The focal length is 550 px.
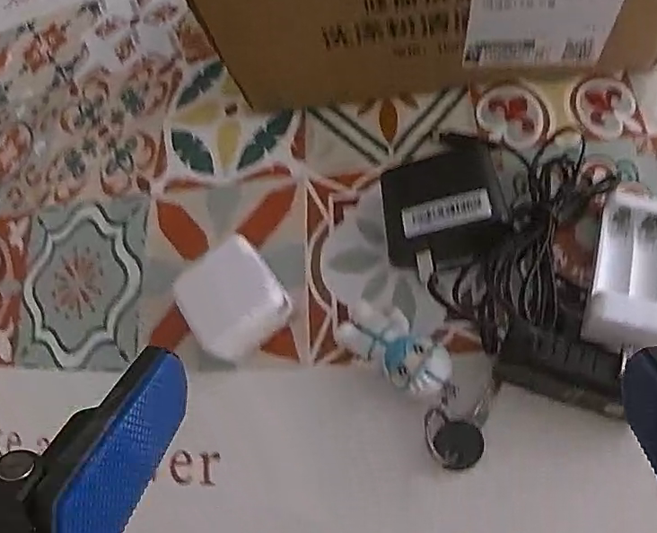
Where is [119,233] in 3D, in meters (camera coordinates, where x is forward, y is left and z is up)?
(0.301, 0.120, 0.016)

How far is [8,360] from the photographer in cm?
29.2

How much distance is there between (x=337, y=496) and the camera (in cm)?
22.9

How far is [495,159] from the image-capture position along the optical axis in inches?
10.32

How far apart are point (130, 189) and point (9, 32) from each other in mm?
257

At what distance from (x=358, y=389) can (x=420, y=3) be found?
0.566 feet

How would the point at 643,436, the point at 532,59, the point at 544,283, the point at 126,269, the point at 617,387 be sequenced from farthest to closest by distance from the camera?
1. the point at 126,269
2. the point at 532,59
3. the point at 544,283
4. the point at 617,387
5. the point at 643,436

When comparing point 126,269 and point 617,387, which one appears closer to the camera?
point 617,387

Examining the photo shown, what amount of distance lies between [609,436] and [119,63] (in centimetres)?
37.1

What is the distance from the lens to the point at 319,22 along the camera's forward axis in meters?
0.23

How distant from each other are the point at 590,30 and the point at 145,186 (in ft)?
0.84

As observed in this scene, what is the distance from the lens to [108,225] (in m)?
0.30

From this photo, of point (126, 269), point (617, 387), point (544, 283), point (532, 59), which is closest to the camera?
point (617, 387)

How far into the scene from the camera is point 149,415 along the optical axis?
102mm

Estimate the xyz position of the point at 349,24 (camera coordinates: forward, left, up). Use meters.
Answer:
(0.230, -0.008, 0.108)

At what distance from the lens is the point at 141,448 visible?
0.10 meters

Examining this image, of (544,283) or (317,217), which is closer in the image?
(544,283)

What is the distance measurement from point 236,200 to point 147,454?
0.20 metres

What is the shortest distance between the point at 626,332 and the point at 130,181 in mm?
272

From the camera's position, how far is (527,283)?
8.53 inches

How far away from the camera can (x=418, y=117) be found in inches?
11.06

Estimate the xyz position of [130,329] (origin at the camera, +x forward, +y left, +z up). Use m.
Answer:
(0.279, 0.105, -0.035)
